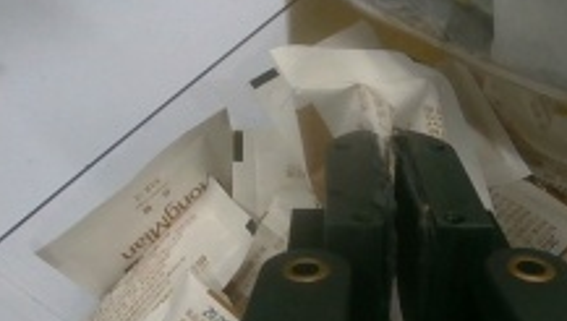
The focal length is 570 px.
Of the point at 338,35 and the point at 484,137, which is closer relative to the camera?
the point at 484,137

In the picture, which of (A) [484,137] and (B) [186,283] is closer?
(B) [186,283]

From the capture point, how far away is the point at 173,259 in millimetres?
170

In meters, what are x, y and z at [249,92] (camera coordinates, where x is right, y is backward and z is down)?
(-0.011, -0.188, -0.022)

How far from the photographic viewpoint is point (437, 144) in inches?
3.98

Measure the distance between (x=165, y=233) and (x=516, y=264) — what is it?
0.134 m

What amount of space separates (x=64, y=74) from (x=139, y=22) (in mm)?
55

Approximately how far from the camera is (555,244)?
5.99 inches

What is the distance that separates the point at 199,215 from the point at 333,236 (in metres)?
0.107

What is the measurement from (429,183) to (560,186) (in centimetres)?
10.7

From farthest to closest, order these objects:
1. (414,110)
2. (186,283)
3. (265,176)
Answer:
1. (265,176)
2. (186,283)
3. (414,110)

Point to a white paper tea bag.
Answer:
(354,92)

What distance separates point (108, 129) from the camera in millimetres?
270

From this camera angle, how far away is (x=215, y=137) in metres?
0.183

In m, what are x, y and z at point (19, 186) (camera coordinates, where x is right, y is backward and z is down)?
(-0.110, -0.249, 0.011)

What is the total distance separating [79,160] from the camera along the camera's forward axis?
0.257 m

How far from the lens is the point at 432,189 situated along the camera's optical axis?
84 millimetres

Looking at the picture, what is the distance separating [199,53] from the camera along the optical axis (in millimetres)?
307
